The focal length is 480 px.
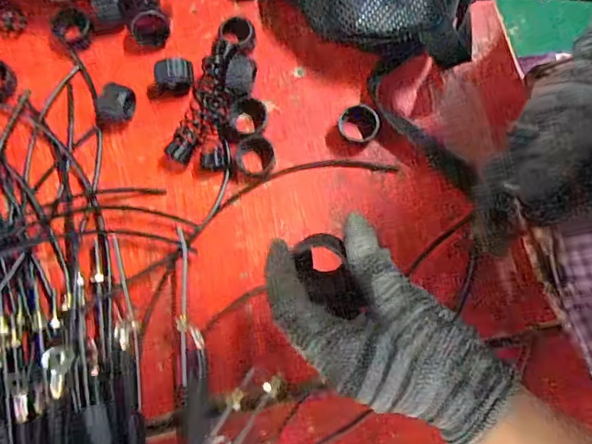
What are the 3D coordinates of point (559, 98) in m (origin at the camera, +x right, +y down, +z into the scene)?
(0.143, -0.067, 0.262)

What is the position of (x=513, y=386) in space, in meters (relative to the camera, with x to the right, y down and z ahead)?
(0.101, 0.076, 0.228)

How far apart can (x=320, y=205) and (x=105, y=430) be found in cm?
22.7

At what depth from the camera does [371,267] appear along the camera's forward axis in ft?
0.831

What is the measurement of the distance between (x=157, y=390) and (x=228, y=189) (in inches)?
6.33

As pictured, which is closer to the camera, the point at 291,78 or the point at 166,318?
the point at 166,318

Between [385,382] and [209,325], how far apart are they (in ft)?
0.540

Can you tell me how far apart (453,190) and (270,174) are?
145 millimetres

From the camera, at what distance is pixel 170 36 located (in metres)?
0.408

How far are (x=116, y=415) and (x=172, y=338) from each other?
0.064 metres

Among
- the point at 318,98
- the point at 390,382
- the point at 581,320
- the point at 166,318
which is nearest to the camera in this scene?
the point at 390,382

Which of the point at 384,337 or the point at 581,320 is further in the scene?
the point at 581,320

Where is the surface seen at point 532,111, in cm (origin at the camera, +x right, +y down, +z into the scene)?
(13.3, -6.3, 27.2)

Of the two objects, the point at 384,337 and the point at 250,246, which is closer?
the point at 384,337

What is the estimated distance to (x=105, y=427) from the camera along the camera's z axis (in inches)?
13.29

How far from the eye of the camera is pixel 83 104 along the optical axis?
1.295 ft

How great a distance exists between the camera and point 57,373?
0.320 meters

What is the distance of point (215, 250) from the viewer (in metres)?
0.378

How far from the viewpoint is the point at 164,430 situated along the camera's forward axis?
13.53 inches

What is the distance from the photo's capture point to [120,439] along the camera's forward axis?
0.336 meters

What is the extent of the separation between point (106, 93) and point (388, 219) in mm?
246

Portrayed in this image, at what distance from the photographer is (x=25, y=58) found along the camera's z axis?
397 millimetres

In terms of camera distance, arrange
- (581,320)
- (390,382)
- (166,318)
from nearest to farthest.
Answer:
1. (390,382)
2. (581,320)
3. (166,318)
